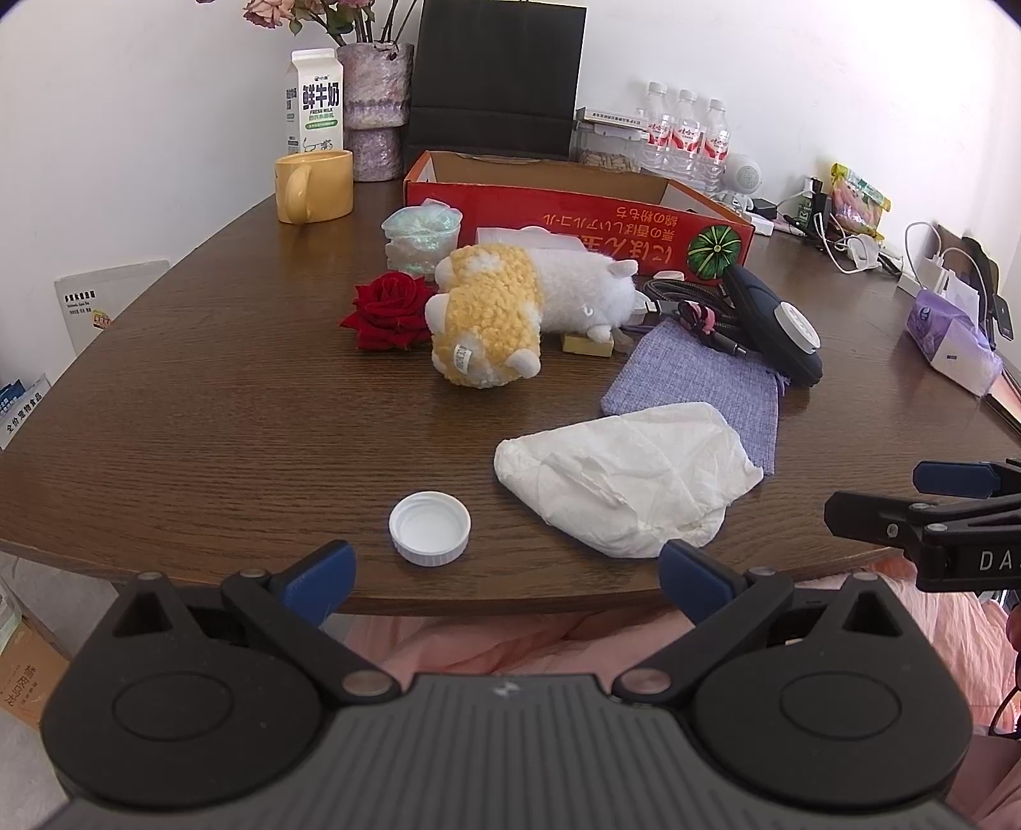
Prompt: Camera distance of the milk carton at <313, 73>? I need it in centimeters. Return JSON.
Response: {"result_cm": 50.4}

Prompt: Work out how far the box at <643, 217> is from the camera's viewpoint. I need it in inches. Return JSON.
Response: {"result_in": 14.9}

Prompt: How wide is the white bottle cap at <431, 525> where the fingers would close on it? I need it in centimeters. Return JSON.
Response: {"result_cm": 2.9}

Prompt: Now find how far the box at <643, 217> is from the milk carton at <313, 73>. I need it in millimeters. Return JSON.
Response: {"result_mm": 529}

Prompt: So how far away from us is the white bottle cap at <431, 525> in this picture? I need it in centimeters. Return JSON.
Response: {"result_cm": 17.2}

